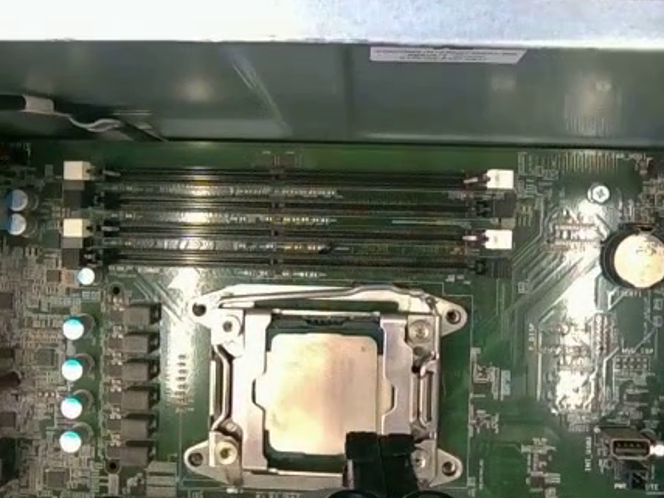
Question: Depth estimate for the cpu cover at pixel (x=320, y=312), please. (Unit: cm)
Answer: 22.2 centimeters

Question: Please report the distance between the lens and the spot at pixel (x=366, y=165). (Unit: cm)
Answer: 22.5 centimeters

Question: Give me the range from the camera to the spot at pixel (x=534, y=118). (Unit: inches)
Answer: 7.1 inches

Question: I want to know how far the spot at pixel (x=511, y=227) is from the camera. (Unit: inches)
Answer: 8.3 inches

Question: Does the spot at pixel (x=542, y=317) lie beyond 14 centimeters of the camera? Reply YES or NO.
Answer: YES

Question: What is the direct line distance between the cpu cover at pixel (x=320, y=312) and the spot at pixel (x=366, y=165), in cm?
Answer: 5.6 centimeters

